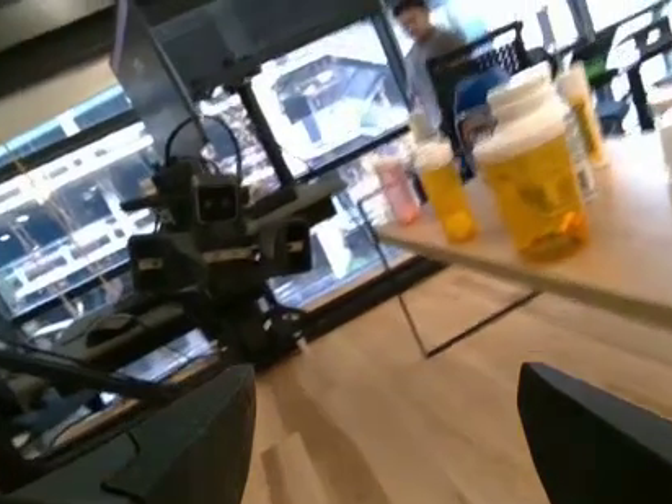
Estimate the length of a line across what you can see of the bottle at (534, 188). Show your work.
Physical size ≈ 4.1 cm
Edges: (497, 206), (574, 171)
Size in pixels = √((574 - 497)² + (206 - 171)²) = 85 px
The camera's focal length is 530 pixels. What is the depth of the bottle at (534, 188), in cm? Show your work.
Distance = focal length × physical size / size in pixels = 530 × 4.1 / 85 = 25.6 cm
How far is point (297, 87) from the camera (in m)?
3.725
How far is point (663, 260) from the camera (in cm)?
22.3
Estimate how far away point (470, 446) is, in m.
0.406
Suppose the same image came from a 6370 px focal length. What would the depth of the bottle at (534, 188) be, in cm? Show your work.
Distance = focal length × physical size / size in pixels = 6370 × 4.1 / 85 = 307.3 cm
